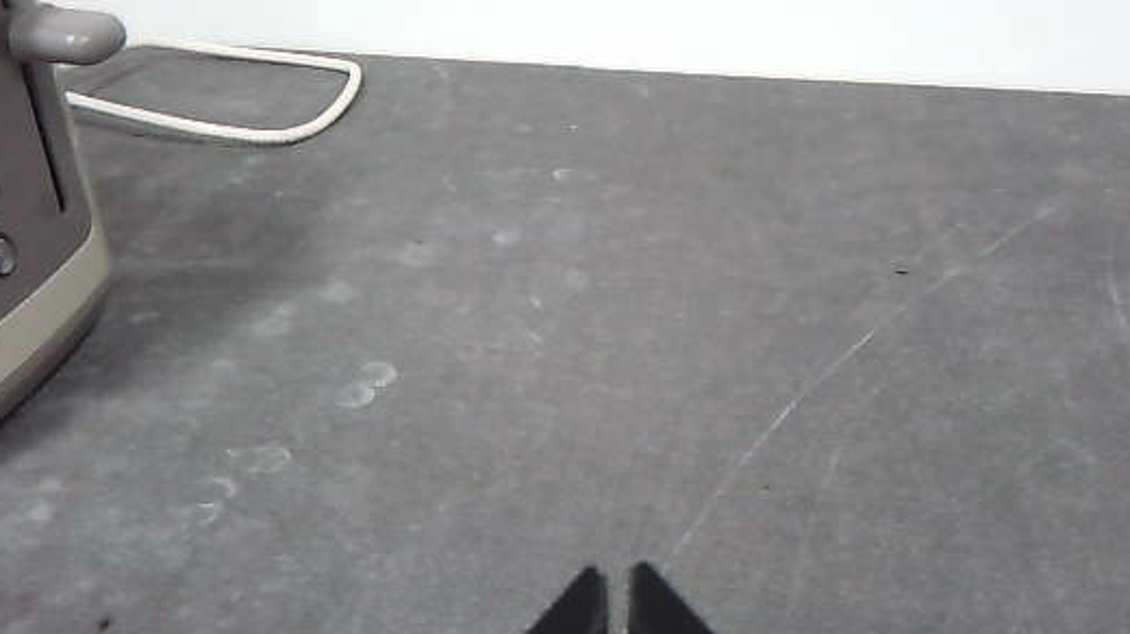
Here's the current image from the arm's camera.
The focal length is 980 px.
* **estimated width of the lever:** 0.7 inches
